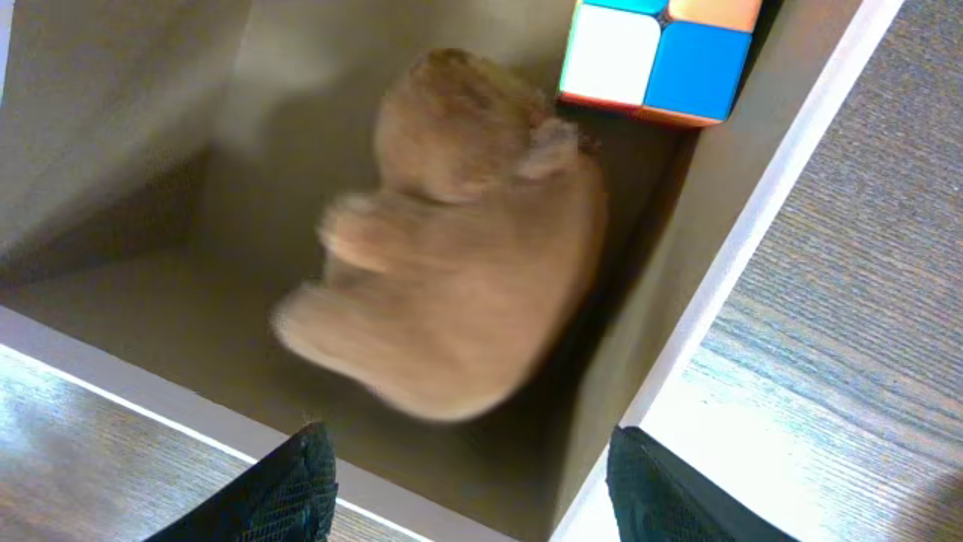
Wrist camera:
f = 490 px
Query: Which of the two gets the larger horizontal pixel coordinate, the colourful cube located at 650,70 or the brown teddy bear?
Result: the colourful cube
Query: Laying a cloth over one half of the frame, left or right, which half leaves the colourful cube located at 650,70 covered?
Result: right
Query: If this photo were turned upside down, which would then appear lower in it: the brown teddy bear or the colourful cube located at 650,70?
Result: the colourful cube
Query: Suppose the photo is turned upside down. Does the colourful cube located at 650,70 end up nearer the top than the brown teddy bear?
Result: no
